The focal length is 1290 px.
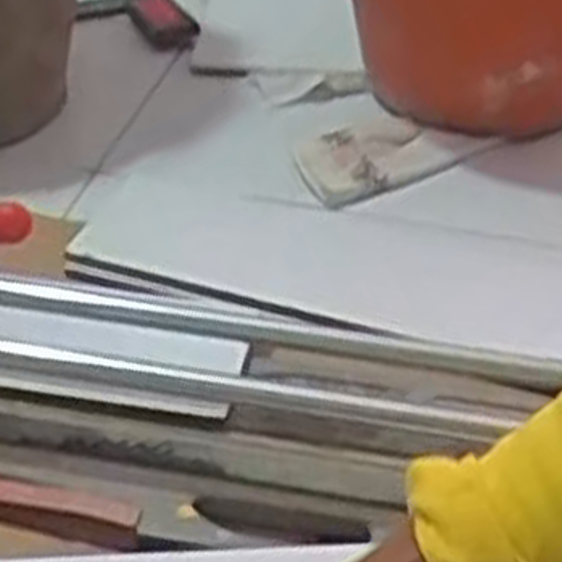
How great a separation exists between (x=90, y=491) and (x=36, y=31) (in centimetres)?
43.0

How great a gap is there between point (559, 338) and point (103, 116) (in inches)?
17.07

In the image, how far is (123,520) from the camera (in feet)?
2.08

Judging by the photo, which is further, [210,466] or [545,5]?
[545,5]

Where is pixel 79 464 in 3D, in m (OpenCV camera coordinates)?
(-0.105, 0.096, 0.665)

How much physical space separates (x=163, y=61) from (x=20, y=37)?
0.606 feet

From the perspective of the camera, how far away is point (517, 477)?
439 millimetres

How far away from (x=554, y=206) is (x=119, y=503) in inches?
17.11

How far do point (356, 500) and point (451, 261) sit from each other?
0.26 meters

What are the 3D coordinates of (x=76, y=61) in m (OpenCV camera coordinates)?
(-0.162, -0.173, 1.017)

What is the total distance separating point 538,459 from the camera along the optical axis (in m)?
0.44

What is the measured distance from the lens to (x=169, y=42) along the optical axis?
111.6cm

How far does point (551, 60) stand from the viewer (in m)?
0.96

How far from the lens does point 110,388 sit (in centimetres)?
66.8

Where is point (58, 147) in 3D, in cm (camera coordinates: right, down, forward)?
(-17.8, -10.7, 102.6)

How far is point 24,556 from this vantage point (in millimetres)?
601

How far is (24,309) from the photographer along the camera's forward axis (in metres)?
0.68

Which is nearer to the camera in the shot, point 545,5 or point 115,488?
point 115,488

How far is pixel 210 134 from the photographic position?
3.322ft

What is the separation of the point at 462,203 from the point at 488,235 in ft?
0.16
